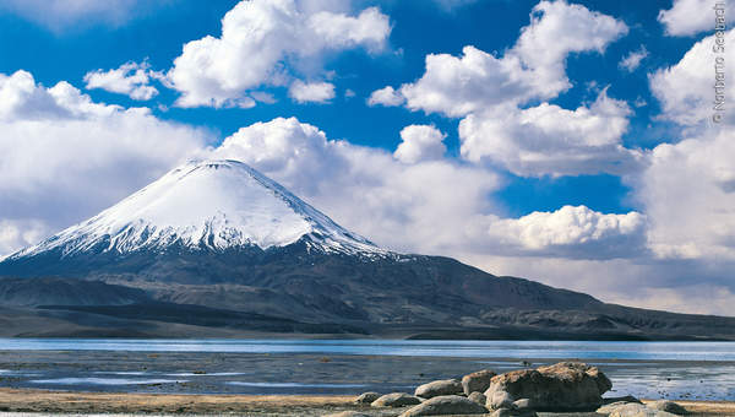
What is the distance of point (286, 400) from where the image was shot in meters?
45.5

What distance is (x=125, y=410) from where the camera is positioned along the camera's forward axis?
38531mm

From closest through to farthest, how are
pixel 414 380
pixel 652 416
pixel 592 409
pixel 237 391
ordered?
pixel 652 416, pixel 592 409, pixel 237 391, pixel 414 380

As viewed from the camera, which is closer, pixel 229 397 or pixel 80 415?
pixel 80 415

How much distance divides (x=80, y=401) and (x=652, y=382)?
42242 mm

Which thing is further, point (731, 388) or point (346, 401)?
point (731, 388)

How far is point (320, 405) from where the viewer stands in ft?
141

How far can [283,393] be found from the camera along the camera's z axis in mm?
52500

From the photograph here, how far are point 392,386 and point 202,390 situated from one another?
13.0 metres

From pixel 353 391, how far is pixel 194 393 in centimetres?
999

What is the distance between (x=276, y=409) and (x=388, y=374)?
107 ft

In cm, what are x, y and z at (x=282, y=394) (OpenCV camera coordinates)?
(-513, 1117, 5147)

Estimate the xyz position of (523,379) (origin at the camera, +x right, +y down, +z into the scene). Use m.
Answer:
(7.51, 8.22, 41.09)

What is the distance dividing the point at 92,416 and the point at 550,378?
68.9 feet

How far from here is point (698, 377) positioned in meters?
71.3

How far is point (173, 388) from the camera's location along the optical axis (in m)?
53.7

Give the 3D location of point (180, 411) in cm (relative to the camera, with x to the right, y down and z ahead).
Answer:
(-839, 911, 3841)

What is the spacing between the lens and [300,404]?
43.6 meters

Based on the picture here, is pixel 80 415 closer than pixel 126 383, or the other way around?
pixel 80 415

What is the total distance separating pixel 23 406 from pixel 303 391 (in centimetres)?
1893

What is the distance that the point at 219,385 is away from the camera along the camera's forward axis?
5719 cm

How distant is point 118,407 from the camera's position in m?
39.6

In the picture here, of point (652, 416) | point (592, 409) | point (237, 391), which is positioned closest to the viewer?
point (652, 416)
